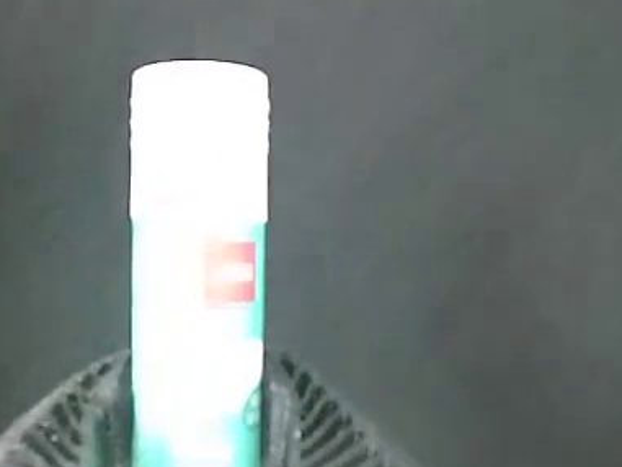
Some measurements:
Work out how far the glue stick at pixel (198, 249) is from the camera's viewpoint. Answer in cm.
12.0 centimeters.

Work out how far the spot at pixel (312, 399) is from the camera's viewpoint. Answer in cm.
12.4 centimeters.

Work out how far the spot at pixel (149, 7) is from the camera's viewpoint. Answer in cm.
26.5 centimeters.

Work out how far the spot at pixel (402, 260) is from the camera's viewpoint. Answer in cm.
25.6 centimeters.

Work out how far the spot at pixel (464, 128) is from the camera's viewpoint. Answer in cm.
26.6 centimeters.

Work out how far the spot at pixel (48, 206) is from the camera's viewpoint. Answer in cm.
25.0 centimeters.

